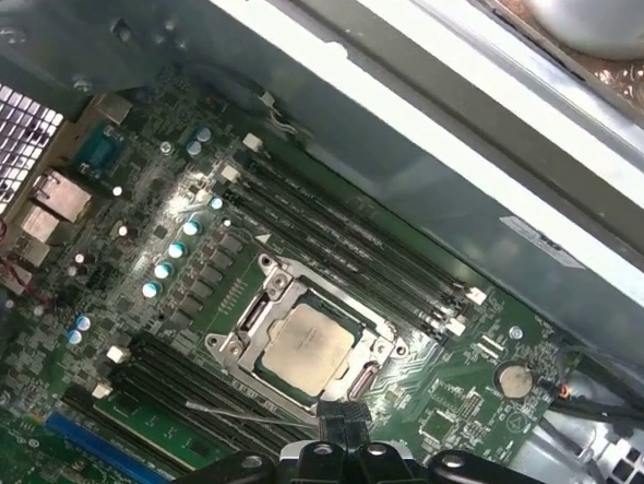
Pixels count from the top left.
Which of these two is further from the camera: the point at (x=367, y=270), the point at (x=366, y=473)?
The point at (x=367, y=270)
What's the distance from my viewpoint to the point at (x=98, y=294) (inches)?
Around 9.7 in
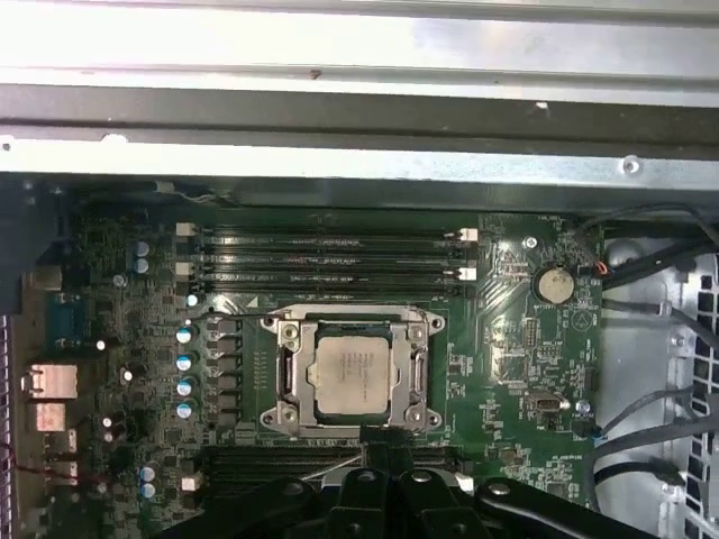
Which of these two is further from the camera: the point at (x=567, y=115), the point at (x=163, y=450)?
The point at (x=163, y=450)
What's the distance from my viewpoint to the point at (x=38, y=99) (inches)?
Around 3.8 in
